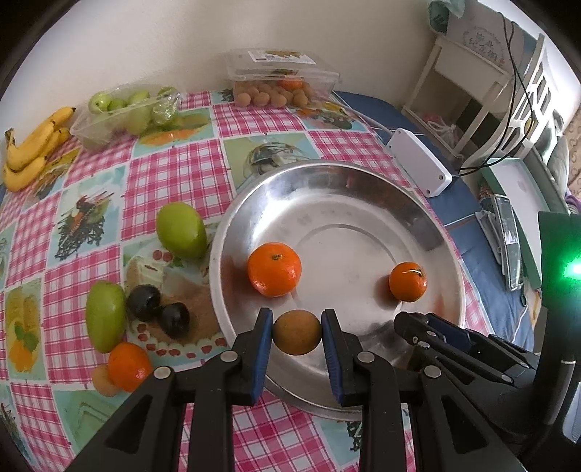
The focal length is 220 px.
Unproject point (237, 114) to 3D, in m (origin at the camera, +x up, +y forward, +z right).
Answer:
(0.223, 0.293, -0.089)

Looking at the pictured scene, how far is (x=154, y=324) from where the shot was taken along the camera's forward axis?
14.6 cm

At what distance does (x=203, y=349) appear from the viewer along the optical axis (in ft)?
0.481

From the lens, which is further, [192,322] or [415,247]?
[415,247]

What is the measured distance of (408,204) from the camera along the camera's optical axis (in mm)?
221

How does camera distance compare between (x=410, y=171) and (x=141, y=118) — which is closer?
(x=141, y=118)

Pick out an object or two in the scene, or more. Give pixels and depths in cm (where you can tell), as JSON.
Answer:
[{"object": "white box", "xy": [418, 162], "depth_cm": 27.6}, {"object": "small tan fruit", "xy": [102, 380]}, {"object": "big steel plate", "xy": [327, 189], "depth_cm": 22.8}, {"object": "small brown round fruit", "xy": [297, 331], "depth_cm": 11.0}]

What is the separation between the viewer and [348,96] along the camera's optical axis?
0.409m

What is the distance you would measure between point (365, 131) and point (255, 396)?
38.9cm

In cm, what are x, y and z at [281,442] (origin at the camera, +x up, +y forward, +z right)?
(-13.9, 12.3, -0.9)

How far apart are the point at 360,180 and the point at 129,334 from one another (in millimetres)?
267

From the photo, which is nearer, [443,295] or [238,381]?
[238,381]

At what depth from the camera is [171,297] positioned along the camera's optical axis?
159 mm

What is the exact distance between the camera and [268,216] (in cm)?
20.0

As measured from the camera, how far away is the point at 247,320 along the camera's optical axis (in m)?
0.151

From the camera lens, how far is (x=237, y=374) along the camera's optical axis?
0.237ft

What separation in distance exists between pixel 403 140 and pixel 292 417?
1.237 feet

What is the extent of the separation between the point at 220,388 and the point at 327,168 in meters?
0.212
